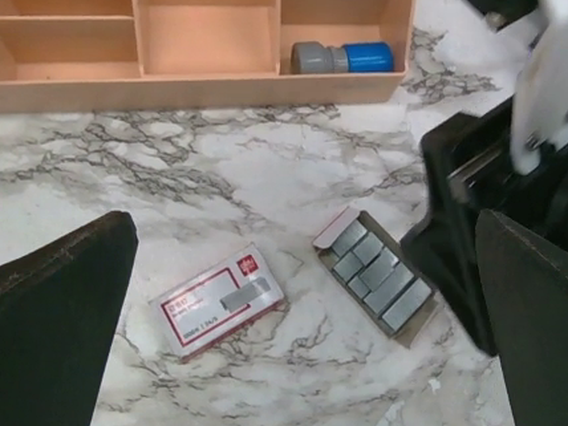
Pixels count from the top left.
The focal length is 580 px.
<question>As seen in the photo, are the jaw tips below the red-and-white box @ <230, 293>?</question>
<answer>no</answer>
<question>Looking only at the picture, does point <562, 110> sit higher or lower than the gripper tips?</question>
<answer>higher</answer>
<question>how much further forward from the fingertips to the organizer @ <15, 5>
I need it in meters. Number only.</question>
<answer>0.212</answer>
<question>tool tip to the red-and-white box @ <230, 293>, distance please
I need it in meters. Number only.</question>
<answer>0.195</answer>
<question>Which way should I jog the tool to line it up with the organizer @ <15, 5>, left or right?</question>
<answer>left</answer>
